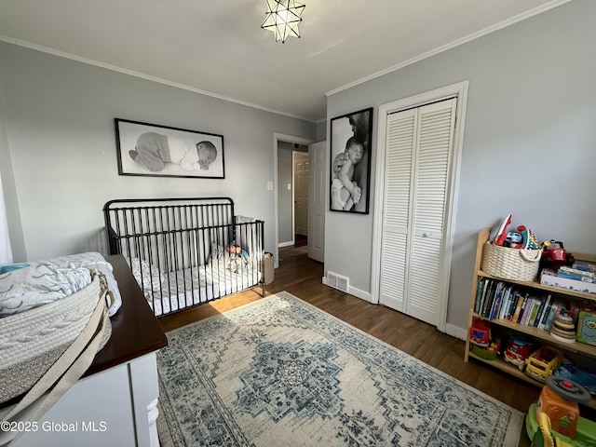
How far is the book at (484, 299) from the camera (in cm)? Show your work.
Edge pixels: (487, 279), (483, 314)
True size ≈ 24.1 cm
Apparent size = √((487 − 483)² + (314 − 279)²) = 35 px
Focal length ≈ 240 px
Depth = focal length × true size / apparent size = 240 × 24.1 / 35 = 165.3 cm
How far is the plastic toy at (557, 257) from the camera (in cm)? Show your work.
Edge pixels: (540, 260), (575, 260)
True size ≈ 20.7 cm
Apparent size = 575 − 540 = 35 px
Depth = focal length × true size / apparent size = 240 × 20.7 / 35 = 141.9 cm
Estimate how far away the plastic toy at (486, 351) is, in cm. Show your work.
Edge pixels: (470, 348), (500, 348)
True size ≈ 20.9 cm
Apparent size = 500 − 470 = 30 px
Depth = focal length × true size / apparent size = 240 × 20.9 / 30 = 167.2 cm
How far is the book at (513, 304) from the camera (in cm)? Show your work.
Edge pixels: (518, 292), (508, 320)
True size ≈ 19.2 cm
Apparent size = √((518 − 508)² + (320 − 292)²) = 30 px
Depth = focal length × true size / apparent size = 240 × 19.2 / 30 = 153.6 cm
